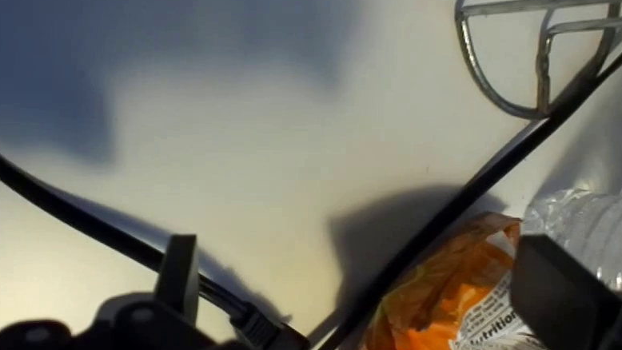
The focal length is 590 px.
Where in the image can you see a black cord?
(12, 173)

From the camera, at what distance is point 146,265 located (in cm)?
19.8

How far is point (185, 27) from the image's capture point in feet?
0.684

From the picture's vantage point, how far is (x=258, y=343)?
221 mm

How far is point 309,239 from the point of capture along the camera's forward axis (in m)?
0.255

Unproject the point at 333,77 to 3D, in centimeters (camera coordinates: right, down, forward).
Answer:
(0.9, -4.1, 24.9)

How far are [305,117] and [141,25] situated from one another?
7.7 cm

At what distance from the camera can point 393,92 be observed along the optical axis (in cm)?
26.8

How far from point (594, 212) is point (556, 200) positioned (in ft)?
0.077

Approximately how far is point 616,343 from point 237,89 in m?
0.156

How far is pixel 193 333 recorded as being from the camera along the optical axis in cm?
10.7

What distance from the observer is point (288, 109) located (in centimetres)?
23.9

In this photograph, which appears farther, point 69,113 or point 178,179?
point 178,179

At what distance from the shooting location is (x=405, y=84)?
27.2 centimetres

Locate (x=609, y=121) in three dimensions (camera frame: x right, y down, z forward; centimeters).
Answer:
(17.2, -3.1, 36.3)

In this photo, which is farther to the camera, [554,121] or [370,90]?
[554,121]

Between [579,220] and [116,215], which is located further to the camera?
[579,220]

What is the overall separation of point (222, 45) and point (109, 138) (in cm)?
5.5

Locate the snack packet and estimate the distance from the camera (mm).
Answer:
(444, 315), 223 mm
